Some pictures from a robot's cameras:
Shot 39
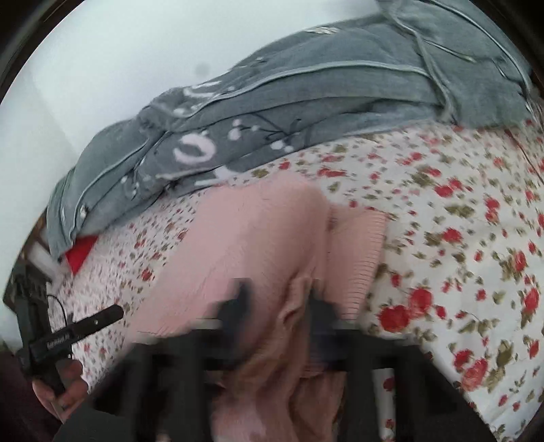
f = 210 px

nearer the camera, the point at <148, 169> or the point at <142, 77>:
The point at <148, 169>.
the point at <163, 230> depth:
0.396 metres.
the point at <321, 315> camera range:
0.091 metres.
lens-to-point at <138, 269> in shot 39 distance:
0.342 metres.
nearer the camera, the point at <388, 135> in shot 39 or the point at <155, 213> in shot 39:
The point at <388, 135> in shot 39.
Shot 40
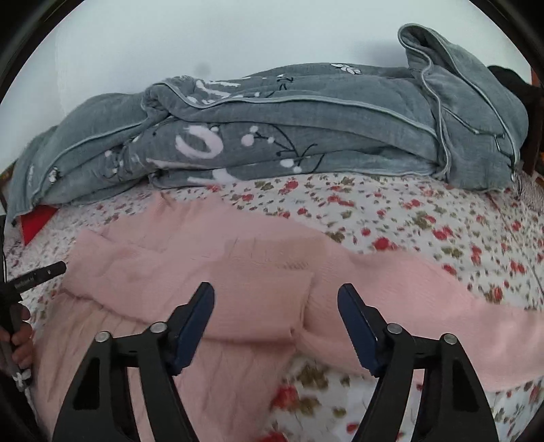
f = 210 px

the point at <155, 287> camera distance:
0.194 metres.
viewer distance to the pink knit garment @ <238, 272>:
0.202 metres.
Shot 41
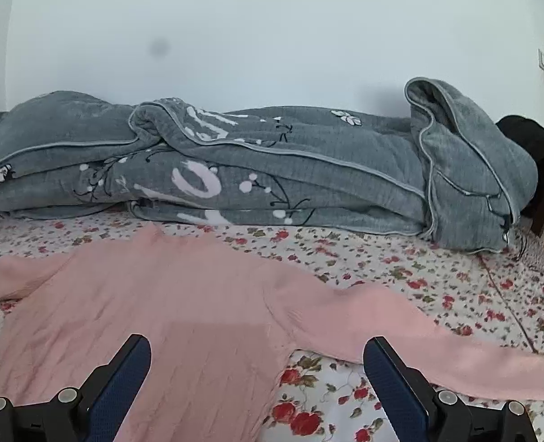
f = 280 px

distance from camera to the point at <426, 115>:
0.533 metres.
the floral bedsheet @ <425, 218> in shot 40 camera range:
0.240 metres.
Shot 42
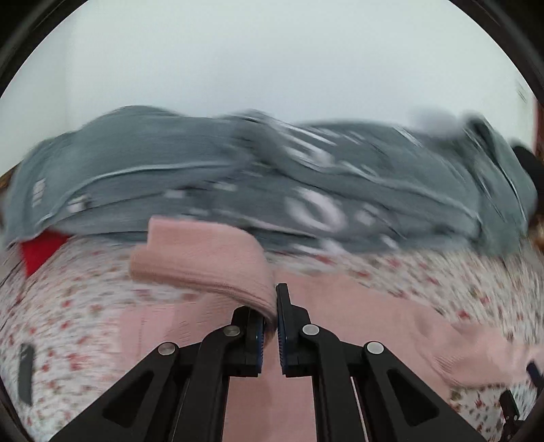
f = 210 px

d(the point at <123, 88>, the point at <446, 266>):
1.123 metres.
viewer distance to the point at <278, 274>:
0.359 metres.
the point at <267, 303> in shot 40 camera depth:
0.168 metres.
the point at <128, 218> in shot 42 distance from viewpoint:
0.364 metres.
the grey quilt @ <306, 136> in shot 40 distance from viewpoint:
0.321 metres.
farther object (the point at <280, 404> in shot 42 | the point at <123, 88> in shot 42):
The point at <123, 88> in shot 42.
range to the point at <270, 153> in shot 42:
0.365 metres.
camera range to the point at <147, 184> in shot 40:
0.448 metres.
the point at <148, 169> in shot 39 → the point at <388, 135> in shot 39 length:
0.485 metres.
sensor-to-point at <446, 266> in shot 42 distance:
0.323 metres.
